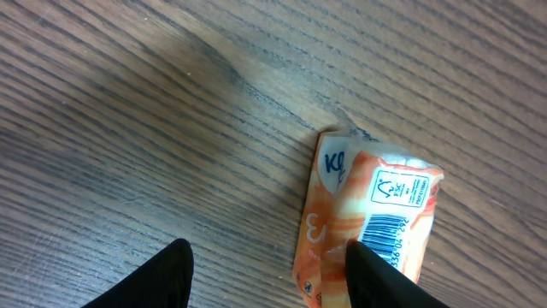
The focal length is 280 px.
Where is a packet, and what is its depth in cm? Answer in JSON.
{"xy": [371, 198], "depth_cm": 8.9}
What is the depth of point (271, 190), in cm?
12.9
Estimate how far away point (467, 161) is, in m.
0.15
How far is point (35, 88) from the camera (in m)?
0.10
